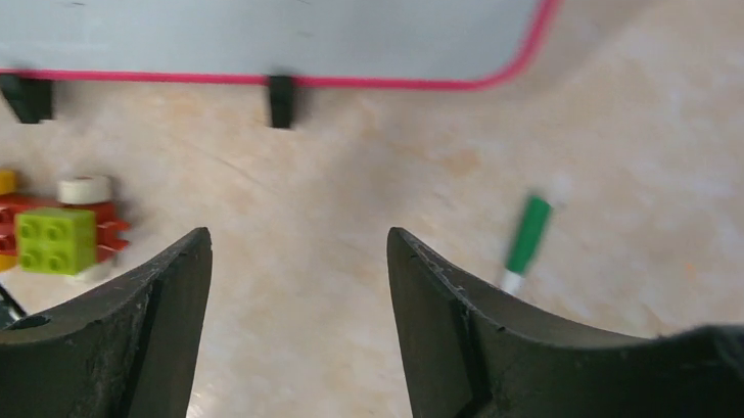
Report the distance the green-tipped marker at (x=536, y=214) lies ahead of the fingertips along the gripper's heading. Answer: Roughly 5.4 cm.
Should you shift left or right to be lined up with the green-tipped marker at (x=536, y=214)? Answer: Right, as far as I can tell.
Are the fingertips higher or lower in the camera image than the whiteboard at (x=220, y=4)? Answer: In the camera image, the fingertips appear lower than the whiteboard at (x=220, y=4).
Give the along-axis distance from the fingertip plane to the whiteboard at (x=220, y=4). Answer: 9.4 cm.
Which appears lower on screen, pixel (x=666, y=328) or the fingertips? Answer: In the frame, pixel (x=666, y=328) appears lower than the fingertips.
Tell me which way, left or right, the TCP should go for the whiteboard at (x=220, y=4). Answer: Confirmed: left.
